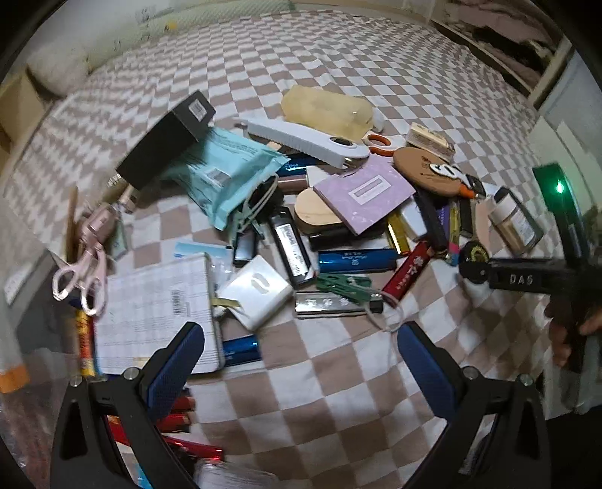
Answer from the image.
**is the white charger thinner than 7 centimetres across**
yes

**From this vantage point, how far off is the white charger in centimeters? A rough figure will do. Write numbers in words.**
eighteen centimetres

**I want to know how far the silver lighter is from the camera. Measure in centimeters. A rough figure will do. Write numbers in words.**
nineteen centimetres

